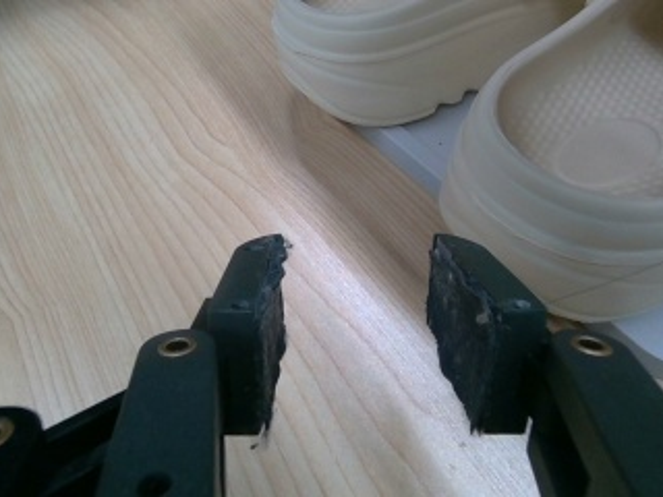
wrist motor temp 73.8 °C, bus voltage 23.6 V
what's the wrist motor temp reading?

73.8 °C

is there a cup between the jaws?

no

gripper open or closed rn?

open

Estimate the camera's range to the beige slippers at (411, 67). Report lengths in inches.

7.0 in

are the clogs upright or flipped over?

upright

